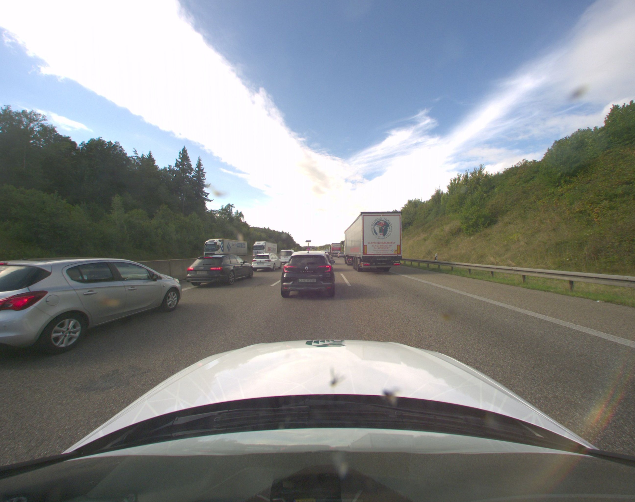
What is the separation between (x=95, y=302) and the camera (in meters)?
4.27

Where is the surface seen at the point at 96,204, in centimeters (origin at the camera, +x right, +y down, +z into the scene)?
(-5553, -1156, 6082)

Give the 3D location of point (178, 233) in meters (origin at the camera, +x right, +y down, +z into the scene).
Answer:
(-30.90, -3.86, 53.69)

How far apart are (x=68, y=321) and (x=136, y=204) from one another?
7371 cm

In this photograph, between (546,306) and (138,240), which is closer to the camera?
(546,306)

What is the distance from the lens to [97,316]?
444cm

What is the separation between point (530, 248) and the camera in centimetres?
1510

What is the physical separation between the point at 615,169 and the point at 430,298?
65.3ft

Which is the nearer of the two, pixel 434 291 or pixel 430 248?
pixel 434 291

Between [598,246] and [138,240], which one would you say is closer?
[598,246]

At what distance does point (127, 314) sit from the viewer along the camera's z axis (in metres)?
5.00

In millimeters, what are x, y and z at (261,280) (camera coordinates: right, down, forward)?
(-2978, 1572, 12819)

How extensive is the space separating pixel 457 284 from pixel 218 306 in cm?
952

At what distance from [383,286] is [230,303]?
611 cm

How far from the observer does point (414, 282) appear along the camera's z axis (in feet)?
37.4

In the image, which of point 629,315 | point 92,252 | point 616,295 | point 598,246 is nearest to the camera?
point 629,315

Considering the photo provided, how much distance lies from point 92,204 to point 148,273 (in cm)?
7192

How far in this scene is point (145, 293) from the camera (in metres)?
5.41

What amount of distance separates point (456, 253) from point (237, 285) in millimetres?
20939

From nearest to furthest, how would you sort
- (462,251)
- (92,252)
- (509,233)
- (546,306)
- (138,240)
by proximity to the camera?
(546,306) → (509,233) → (462,251) → (92,252) → (138,240)

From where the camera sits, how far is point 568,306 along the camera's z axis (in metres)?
6.12

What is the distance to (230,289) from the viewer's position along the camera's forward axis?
10.0 m

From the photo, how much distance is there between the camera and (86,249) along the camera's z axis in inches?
1182
